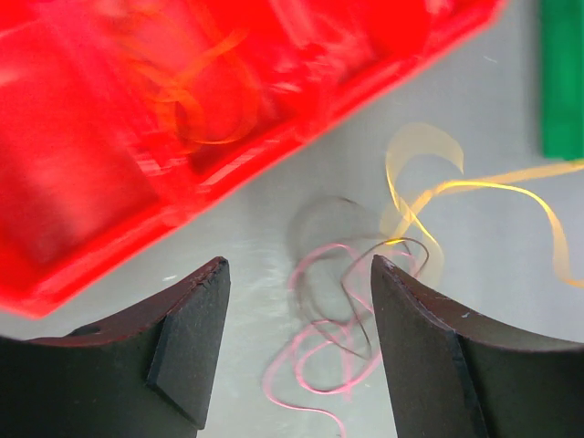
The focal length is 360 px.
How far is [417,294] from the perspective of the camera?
0.100m

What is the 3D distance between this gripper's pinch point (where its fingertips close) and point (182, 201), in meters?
0.124

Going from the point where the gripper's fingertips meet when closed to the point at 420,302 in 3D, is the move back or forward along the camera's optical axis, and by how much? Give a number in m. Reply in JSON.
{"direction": "back", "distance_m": 0.056}

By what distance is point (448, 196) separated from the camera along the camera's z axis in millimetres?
405

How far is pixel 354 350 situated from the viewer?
0.370m

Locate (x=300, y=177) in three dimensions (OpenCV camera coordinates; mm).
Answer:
(4, -39, 331)

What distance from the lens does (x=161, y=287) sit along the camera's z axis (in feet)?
0.948

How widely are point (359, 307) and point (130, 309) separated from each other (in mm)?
306

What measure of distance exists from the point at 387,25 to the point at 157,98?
21.0cm

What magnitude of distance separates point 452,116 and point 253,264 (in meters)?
0.276

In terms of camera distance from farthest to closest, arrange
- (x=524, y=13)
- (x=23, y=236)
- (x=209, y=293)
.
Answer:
(x=524, y=13) > (x=23, y=236) > (x=209, y=293)

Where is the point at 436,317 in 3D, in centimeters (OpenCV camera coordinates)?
(3.3, 2.3, 8.3)

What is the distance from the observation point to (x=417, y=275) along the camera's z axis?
1.299 ft

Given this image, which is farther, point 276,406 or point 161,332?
point 276,406

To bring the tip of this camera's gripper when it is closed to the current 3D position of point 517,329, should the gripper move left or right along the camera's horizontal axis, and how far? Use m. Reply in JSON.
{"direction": "right", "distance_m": 0.046}

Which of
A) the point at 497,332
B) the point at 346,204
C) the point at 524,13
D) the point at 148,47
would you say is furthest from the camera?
the point at 524,13

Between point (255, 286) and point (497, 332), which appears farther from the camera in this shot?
point (255, 286)

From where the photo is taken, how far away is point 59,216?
257mm

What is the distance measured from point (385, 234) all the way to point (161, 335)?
321 millimetres

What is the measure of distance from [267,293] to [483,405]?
275 mm

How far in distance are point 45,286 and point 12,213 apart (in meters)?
0.065

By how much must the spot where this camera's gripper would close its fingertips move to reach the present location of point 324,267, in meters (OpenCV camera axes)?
(0.026, 0.028, 0.199)

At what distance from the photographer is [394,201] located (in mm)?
375

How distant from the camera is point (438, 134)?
0.393 m

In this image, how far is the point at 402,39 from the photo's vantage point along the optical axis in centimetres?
31.3

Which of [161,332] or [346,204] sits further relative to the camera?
[346,204]

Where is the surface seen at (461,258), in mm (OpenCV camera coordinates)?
(195, 46, 421)
